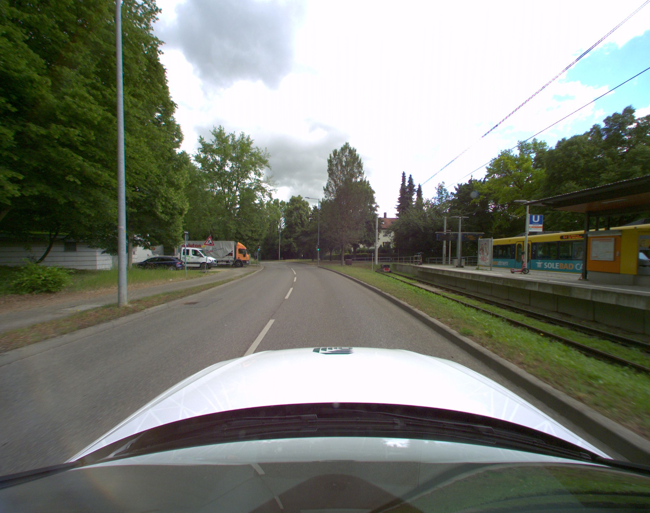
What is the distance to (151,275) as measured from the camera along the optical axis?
42.6ft

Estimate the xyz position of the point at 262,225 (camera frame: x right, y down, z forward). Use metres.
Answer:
(-10.19, -4.41, 36.97)

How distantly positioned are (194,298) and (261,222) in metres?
29.2

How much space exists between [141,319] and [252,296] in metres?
3.76

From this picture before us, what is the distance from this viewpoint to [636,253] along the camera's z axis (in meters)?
8.30

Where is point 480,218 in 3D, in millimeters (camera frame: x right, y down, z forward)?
(23406, -5683, 37758)

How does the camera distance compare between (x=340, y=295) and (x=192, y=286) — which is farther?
(x=192, y=286)

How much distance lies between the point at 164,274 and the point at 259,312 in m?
10.1

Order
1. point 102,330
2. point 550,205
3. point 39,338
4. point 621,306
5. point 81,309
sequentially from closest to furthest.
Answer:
point 39,338 < point 102,330 < point 81,309 < point 621,306 < point 550,205

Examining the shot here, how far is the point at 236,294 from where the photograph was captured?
396 inches

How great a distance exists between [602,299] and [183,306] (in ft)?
40.3

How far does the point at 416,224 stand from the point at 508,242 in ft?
58.9

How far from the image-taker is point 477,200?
123 feet

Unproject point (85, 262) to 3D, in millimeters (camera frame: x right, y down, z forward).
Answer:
(-19577, 580, 19538)

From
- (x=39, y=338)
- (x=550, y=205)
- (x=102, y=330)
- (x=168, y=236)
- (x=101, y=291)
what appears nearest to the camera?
(x=39, y=338)

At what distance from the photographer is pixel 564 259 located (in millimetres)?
14838

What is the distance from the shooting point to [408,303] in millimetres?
6798

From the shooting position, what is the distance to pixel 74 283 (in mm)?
8435

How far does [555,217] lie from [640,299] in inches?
833

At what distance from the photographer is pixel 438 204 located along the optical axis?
141ft

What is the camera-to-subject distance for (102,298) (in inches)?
318

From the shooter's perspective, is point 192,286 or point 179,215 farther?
point 179,215

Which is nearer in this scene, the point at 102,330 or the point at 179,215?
the point at 102,330
